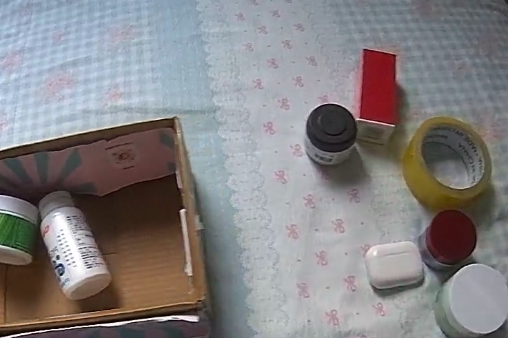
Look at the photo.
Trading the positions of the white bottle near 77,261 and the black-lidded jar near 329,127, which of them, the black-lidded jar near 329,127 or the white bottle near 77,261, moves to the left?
the black-lidded jar
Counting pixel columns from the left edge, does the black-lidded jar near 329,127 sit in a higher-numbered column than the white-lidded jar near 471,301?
no
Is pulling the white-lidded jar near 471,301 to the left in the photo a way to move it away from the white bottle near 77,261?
no
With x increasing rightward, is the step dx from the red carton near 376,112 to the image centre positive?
no
